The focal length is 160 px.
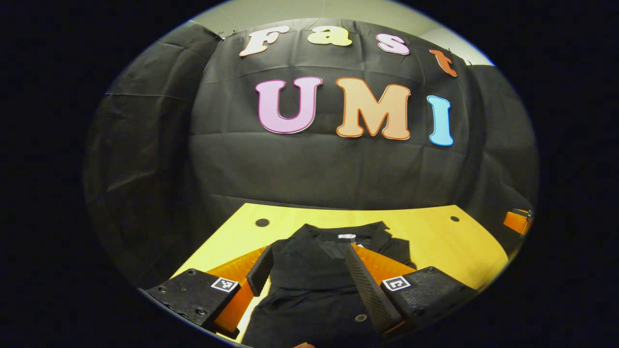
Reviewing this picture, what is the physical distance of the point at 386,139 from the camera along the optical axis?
545 millimetres

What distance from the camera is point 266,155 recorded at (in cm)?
63.2

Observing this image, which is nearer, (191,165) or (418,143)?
(418,143)

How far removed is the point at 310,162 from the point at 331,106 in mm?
276

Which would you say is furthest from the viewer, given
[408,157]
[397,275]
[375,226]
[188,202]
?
[188,202]

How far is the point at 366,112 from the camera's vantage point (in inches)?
20.63

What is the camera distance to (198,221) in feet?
2.370

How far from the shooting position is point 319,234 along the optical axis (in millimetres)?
435

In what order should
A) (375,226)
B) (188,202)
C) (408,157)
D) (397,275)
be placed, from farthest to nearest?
1. (188,202)
2. (408,157)
3. (375,226)
4. (397,275)

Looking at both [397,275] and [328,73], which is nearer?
[397,275]

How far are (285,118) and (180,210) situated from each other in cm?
74.7

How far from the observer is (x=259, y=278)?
86 mm

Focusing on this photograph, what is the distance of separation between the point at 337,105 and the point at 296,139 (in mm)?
229

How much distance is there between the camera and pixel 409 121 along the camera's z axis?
498 mm

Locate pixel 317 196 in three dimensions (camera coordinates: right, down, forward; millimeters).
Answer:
(40, 108, 675)

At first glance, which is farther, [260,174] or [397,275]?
[260,174]

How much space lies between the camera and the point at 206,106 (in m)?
0.599

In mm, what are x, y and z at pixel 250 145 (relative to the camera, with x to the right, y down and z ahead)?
(-258, -149, 624)

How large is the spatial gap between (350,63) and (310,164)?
552 mm

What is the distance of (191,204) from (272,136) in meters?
0.647

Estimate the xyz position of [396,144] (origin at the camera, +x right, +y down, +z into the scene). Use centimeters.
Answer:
(35.7, -14.4, 54.3)

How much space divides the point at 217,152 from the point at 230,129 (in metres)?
0.149

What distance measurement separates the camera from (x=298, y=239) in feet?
1.293
